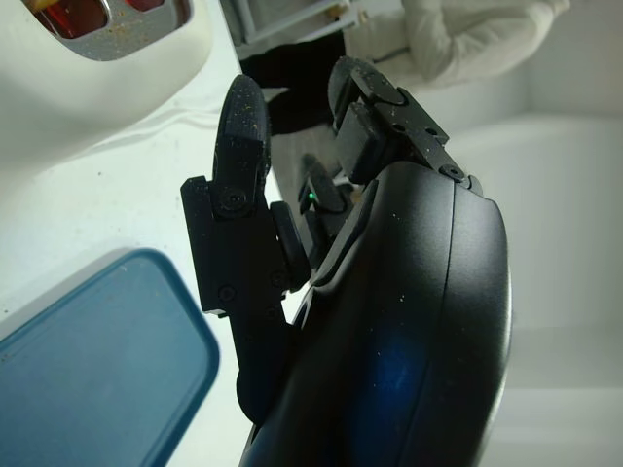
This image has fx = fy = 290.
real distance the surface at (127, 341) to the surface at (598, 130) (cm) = 326.9
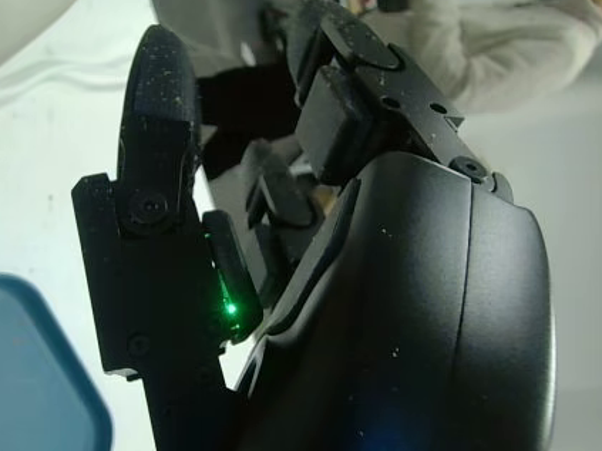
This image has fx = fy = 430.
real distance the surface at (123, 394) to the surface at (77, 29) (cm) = 31.0
